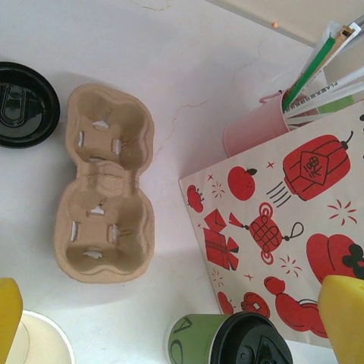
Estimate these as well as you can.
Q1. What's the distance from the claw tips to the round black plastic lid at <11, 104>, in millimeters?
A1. about 299 mm

